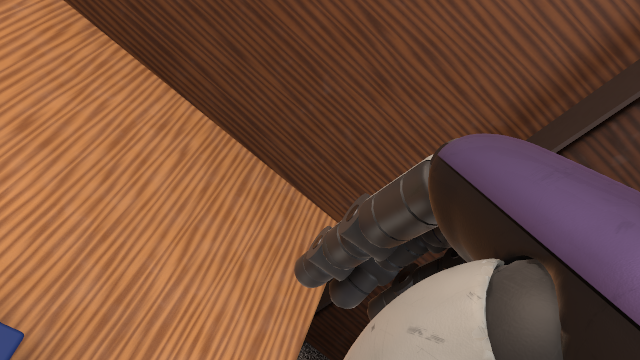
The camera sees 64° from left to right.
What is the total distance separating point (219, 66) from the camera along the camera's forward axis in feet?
4.750

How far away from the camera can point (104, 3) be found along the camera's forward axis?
4.727 feet

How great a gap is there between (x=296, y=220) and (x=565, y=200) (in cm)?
101.0

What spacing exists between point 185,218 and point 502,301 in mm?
886

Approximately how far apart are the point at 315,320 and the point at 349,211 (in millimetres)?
1533

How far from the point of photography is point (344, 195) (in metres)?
1.579

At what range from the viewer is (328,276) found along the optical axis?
323mm

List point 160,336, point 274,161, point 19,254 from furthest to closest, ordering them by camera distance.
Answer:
point 274,161, point 160,336, point 19,254

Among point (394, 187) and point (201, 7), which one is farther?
point (201, 7)

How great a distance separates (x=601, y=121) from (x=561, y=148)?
0.094 metres

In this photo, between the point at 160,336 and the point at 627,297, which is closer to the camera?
the point at 627,297

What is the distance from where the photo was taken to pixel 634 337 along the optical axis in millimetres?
93

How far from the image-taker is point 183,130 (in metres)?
1.078

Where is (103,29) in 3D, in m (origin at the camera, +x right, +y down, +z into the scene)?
(-0.624, -0.434, 1.491)

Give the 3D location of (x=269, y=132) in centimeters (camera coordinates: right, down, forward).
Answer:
(-14.9, -14.0, 152.7)

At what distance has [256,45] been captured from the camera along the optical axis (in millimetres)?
1377

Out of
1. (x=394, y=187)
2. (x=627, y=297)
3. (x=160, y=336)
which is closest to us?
(x=627, y=297)

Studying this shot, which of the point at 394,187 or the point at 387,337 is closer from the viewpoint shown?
the point at 387,337

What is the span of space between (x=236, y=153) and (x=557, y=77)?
0.757 meters

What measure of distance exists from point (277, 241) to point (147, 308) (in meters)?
0.317

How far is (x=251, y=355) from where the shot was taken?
880mm

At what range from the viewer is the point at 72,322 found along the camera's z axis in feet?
2.423

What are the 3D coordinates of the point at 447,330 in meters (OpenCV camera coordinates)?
(0.030, 0.036, 0.124)
